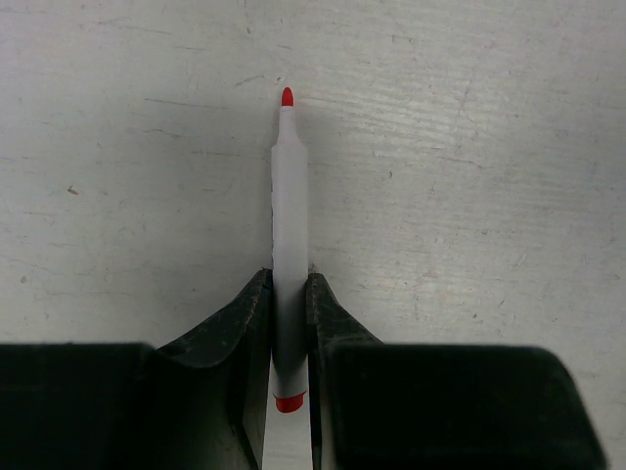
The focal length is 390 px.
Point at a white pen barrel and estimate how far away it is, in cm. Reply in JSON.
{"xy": [290, 206], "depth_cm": 13.3}
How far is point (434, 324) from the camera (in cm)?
15.6
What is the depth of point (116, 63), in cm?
13.3
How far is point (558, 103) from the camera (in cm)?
13.5
